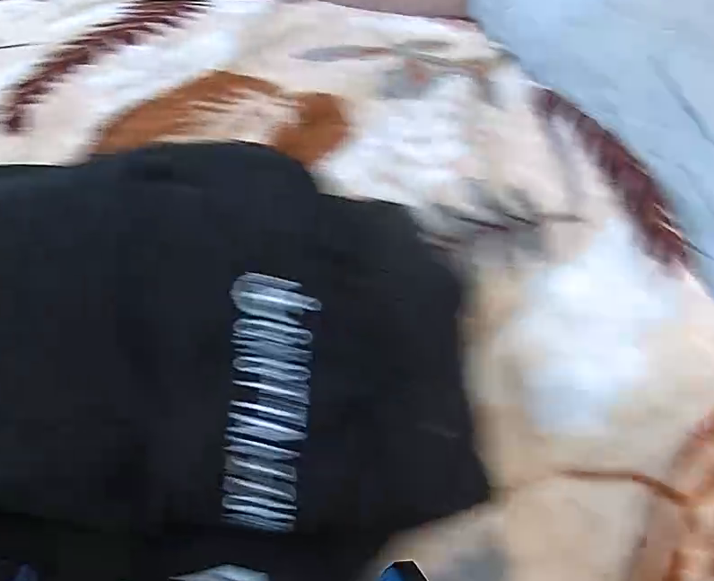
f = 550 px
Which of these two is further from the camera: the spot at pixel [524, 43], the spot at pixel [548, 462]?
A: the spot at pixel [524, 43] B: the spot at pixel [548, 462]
A
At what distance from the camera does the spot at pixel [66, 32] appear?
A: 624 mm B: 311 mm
B
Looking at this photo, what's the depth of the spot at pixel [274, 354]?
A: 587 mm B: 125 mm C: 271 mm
B
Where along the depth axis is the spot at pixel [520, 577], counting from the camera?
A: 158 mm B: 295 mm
A
